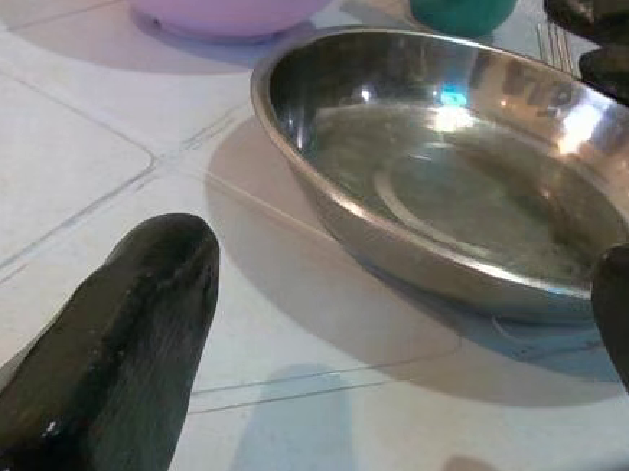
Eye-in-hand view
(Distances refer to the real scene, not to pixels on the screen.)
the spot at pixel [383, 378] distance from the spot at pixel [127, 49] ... 20 cm
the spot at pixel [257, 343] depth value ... 14 cm
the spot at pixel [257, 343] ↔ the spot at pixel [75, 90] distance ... 14 cm
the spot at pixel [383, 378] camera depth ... 14 cm
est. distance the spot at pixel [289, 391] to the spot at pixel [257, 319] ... 2 cm
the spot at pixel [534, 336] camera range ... 16 cm
